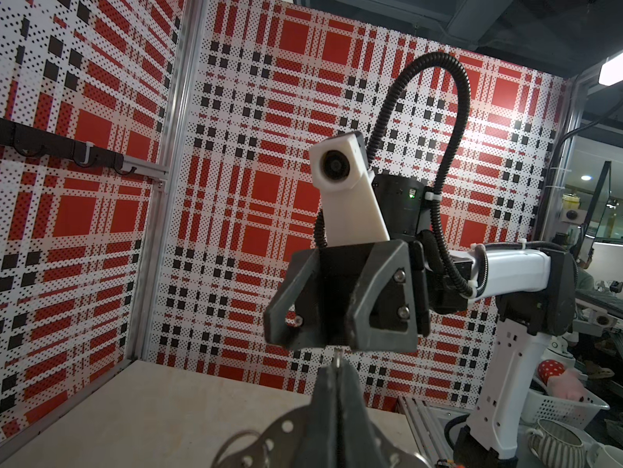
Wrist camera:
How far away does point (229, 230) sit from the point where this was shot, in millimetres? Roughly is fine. ~739 mm
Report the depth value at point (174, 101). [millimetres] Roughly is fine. ~694 mm
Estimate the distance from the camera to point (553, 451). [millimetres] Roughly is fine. ~546 mm
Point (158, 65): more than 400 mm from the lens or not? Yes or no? Yes
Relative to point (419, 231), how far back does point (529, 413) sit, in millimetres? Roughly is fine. ~431 mm
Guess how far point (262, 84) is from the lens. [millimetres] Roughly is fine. ~705 mm
